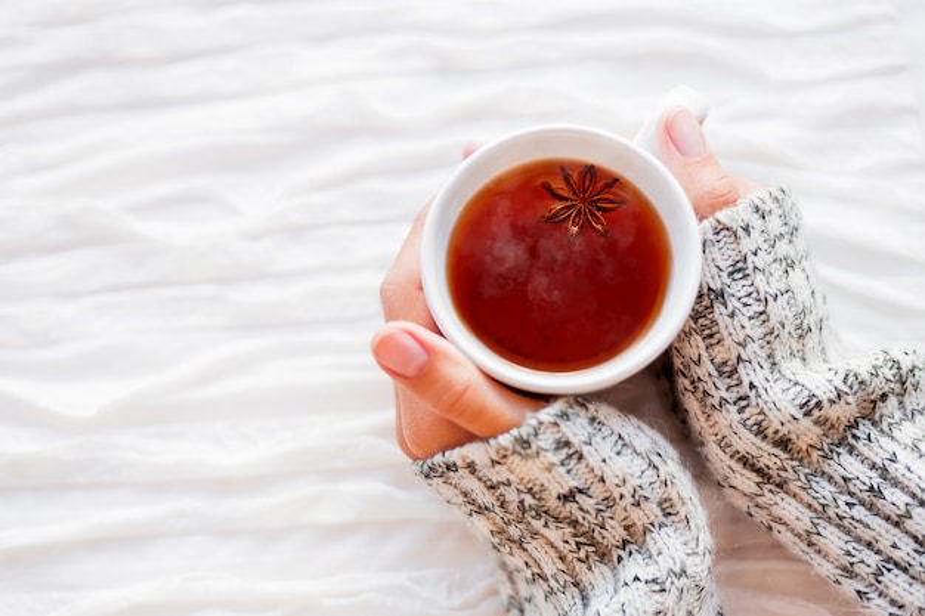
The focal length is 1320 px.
the star anise width, estimated:
3 centimeters.
the white ceramic mug est. width:
9 centimeters.
the white ceramic mug range from camera:
44 centimeters.
the star anise depth (from camera):
45 centimeters.
